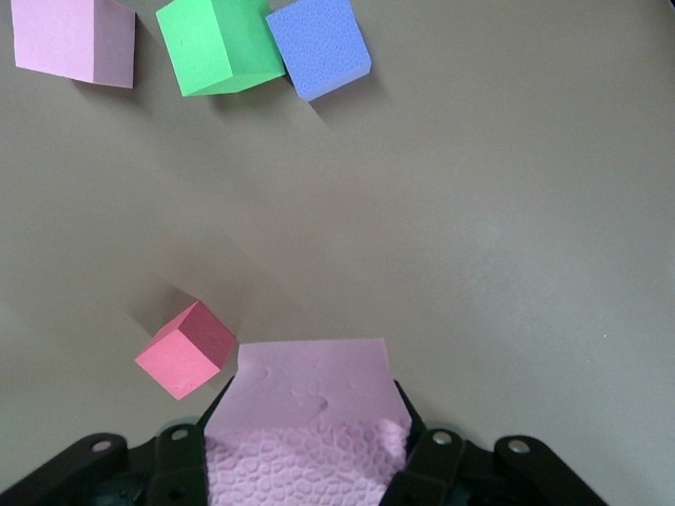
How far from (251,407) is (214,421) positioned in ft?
0.04

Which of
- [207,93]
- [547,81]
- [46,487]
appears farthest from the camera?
[547,81]

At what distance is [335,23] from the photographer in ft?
0.97

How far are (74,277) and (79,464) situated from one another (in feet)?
1.30

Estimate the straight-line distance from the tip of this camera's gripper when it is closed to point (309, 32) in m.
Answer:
0.26

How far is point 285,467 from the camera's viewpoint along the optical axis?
12.0cm

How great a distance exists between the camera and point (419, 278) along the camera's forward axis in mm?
419

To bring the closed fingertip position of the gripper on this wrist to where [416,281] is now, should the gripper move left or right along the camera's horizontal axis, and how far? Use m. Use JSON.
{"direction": "right", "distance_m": 0.087}

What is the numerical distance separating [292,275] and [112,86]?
241 millimetres

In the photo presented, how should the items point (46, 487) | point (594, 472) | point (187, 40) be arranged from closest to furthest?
point (46, 487) < point (187, 40) < point (594, 472)

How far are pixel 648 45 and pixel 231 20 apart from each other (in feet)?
1.13

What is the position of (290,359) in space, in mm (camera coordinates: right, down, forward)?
(-20, 41, 164)

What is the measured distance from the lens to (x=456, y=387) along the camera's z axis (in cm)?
45.9

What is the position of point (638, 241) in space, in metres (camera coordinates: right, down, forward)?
(0.295, -0.015, 0.401)

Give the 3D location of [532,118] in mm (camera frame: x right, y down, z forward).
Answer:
(173, -126, 367)

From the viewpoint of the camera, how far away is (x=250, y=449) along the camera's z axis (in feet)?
0.39

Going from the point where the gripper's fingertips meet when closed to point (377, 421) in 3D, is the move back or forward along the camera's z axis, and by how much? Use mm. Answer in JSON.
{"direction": "back", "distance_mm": 43}

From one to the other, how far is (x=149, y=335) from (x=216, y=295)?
9.4 cm

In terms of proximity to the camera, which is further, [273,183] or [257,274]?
[257,274]

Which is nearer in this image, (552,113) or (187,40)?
(187,40)

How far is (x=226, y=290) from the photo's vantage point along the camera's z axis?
16.84 inches

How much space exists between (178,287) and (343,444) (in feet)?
1.16

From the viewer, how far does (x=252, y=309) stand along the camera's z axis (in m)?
0.43

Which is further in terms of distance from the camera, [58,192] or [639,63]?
[58,192]

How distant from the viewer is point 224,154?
15.13 inches

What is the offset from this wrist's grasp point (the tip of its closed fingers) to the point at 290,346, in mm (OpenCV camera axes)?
(-11, -24, 11)

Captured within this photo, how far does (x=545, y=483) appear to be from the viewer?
0.09 metres
